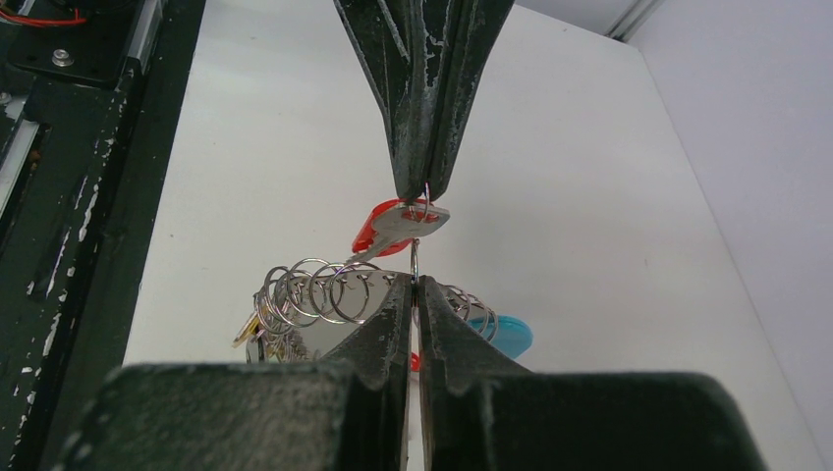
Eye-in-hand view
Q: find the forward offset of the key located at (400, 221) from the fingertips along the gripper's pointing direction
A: ~0.006 m
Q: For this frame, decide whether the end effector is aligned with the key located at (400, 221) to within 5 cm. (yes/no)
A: yes
